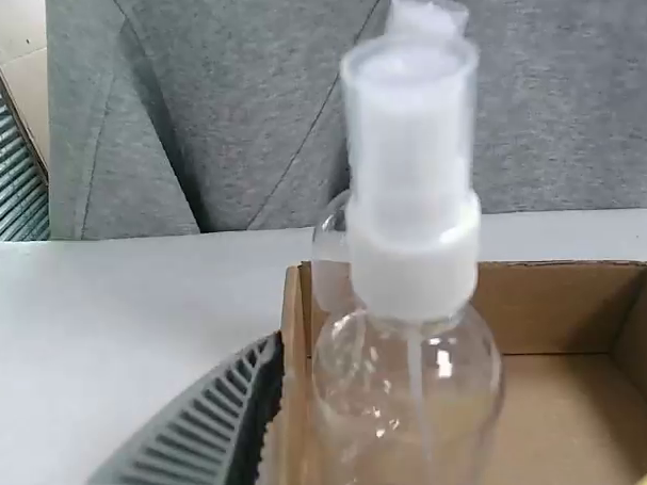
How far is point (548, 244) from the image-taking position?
0.30 meters

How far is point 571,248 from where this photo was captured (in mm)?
296

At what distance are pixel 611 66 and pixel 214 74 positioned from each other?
22.0cm

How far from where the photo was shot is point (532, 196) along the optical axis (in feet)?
1.03

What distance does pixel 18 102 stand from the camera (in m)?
0.72

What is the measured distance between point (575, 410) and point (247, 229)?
21.0cm

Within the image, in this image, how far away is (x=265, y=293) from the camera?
263 mm

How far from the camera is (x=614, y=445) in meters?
0.18

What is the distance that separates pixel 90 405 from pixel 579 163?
30.2 centimetres

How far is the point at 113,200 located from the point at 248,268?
0.09 m

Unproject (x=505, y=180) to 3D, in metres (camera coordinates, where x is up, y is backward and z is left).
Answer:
(0.039, -0.306, -0.115)

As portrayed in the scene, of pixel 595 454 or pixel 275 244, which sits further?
pixel 275 244

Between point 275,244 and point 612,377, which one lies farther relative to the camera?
point 275,244

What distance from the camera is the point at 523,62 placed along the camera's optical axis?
0.27 m

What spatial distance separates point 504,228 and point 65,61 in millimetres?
276

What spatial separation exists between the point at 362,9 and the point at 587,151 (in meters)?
0.17

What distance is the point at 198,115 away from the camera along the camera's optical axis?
27.7 centimetres

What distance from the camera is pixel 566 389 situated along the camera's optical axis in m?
0.20

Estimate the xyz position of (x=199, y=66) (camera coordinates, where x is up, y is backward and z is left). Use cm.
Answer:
(9.5, -26.0, 6.7)

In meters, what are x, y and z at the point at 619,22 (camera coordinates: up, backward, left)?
(0.117, -0.258, -0.158)
